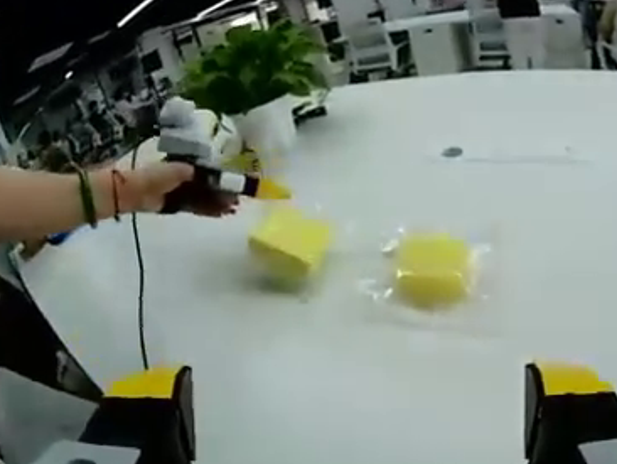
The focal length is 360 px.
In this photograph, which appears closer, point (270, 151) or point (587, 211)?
point (587, 211)

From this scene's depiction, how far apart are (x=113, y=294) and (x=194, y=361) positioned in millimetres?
298

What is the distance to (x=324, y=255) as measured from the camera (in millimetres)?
476

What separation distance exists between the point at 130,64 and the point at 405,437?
6264mm

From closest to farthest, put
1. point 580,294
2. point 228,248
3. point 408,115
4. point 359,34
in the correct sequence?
1. point 580,294
2. point 228,248
3. point 408,115
4. point 359,34

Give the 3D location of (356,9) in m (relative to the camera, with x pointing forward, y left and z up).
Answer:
(4.689, -0.643, 3.430)

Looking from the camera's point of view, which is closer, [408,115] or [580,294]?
[580,294]

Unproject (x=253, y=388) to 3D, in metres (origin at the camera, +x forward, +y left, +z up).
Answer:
(0.337, 0.060, -0.160)

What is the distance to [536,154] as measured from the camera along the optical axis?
1.614 feet

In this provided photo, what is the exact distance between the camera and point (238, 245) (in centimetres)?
57.3

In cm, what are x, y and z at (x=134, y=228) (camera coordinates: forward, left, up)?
(78.1, 41.9, 0.4)

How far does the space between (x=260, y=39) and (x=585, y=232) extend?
72.0cm

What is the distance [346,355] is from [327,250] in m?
0.175

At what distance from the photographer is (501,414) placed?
8.90 inches

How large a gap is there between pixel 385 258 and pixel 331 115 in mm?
674

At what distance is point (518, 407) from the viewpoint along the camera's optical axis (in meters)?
0.224

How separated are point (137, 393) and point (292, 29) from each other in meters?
0.849

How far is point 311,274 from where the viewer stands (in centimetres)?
45.1

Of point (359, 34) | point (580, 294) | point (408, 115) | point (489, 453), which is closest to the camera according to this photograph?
point (489, 453)

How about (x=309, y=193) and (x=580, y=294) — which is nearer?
(x=580, y=294)

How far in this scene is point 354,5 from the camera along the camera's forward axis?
466.0 cm

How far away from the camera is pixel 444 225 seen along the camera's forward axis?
0.440m

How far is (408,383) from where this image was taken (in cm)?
28.5
